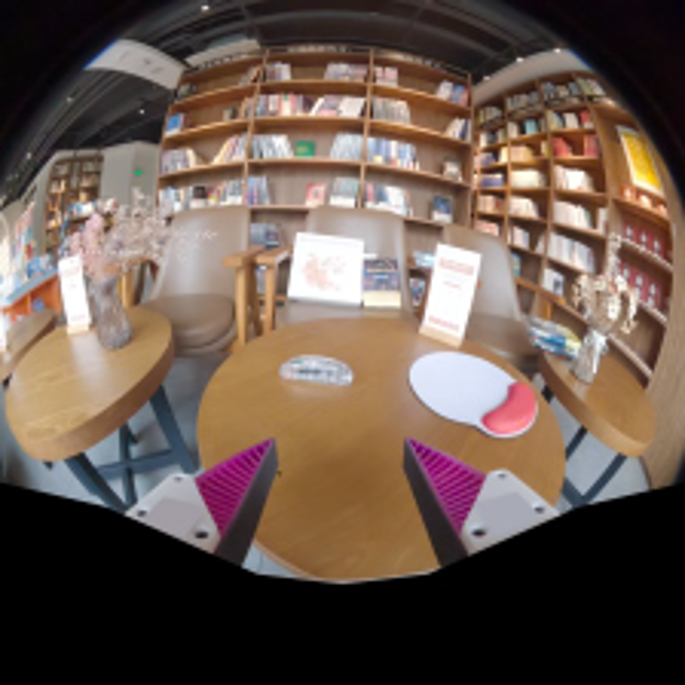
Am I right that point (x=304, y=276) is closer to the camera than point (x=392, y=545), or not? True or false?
false
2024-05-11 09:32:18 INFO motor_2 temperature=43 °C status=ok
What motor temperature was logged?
43 °C
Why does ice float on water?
Ice floats because it is less dense than liquid water.
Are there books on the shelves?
Yes, many books.
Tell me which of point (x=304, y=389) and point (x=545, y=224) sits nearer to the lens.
point (x=304, y=389)
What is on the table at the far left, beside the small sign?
A vase of dried flowers
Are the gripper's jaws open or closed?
The gripper's jaws are open.
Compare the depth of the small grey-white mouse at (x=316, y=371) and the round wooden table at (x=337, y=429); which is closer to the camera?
the round wooden table
